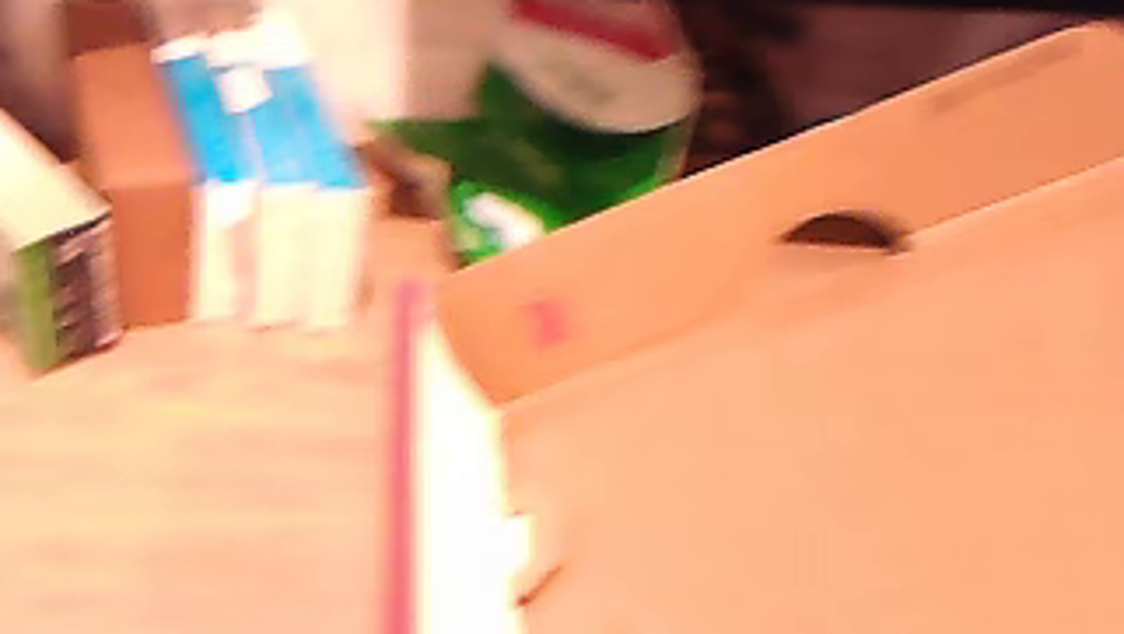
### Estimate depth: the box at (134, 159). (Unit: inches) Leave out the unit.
19.6

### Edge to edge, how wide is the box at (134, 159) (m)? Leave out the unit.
0.033

